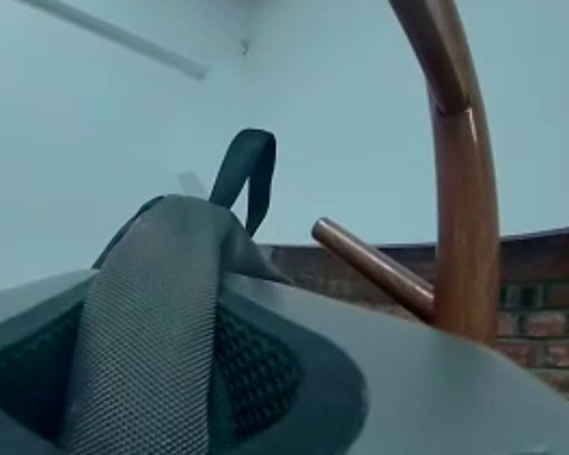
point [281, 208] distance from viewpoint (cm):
116.8
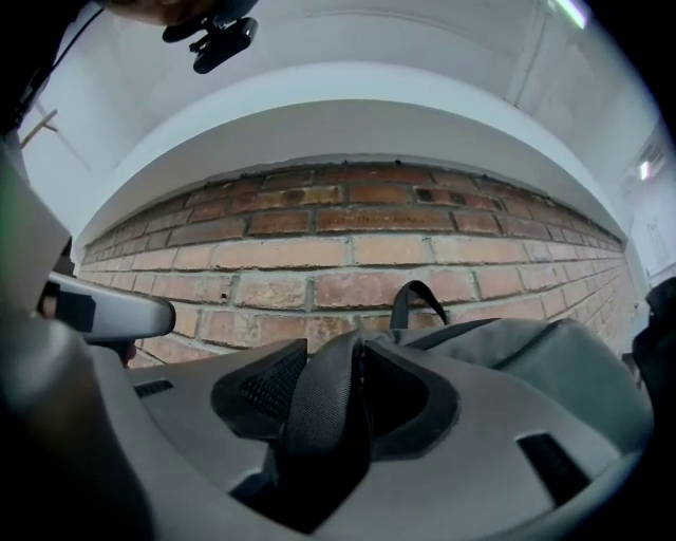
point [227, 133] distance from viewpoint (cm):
18.9
